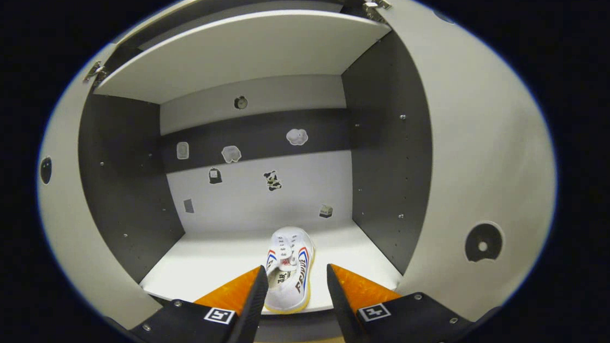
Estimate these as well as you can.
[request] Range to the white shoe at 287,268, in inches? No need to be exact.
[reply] 9
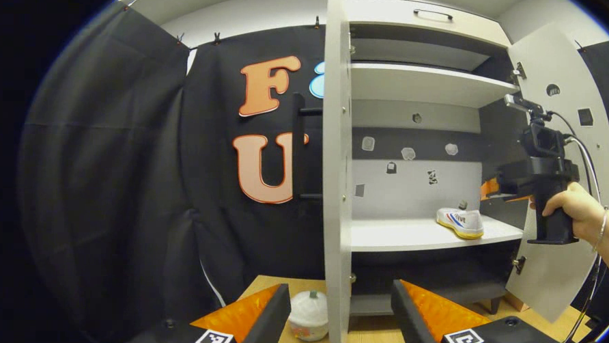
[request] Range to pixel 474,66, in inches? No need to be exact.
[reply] 22
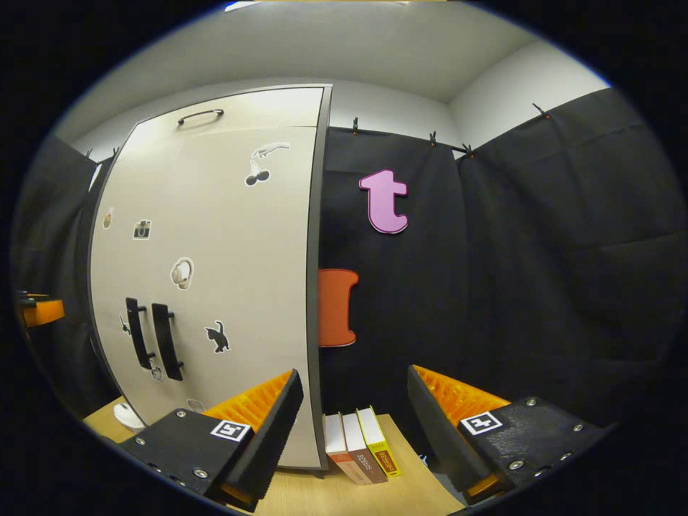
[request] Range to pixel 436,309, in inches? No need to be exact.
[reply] 32
